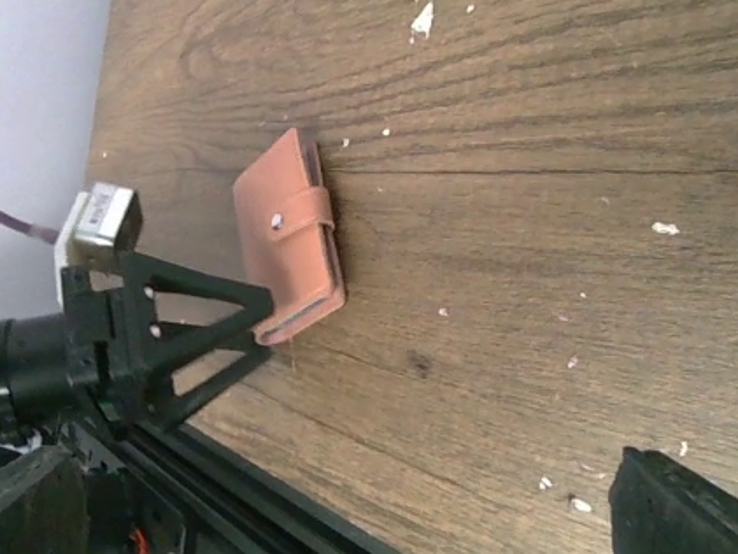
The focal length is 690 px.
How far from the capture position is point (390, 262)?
0.345 metres

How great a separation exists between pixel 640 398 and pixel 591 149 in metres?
0.094

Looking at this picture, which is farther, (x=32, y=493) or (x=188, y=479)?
(x=188, y=479)

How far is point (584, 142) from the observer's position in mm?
267

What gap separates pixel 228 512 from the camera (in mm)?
446

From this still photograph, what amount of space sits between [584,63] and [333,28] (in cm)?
17.9

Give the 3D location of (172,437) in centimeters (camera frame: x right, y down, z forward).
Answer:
(-14.7, 12.0, 51.3)

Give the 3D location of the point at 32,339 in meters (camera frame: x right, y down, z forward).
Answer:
(-0.165, 0.031, 0.329)

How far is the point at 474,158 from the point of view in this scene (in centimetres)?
30.9

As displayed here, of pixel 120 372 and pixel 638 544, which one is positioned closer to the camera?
pixel 638 544

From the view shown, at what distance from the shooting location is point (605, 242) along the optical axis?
258 millimetres

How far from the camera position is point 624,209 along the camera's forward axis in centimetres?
25.3

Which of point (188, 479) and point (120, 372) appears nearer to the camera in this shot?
point (120, 372)

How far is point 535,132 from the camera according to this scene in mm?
285

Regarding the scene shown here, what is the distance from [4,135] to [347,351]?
555mm

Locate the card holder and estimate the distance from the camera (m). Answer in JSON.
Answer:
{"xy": [290, 239], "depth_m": 0.384}

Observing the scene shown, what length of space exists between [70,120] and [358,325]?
55.9 cm

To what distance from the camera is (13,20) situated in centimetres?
70.7
